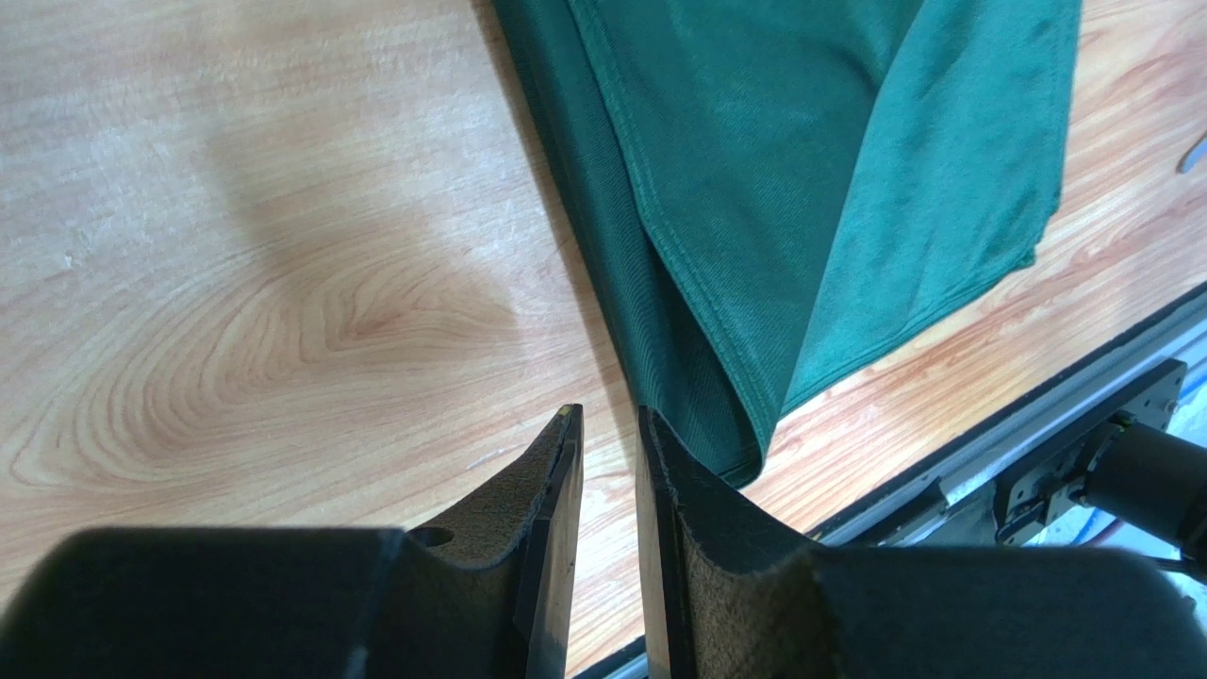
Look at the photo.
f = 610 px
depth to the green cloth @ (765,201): 7.9 inches
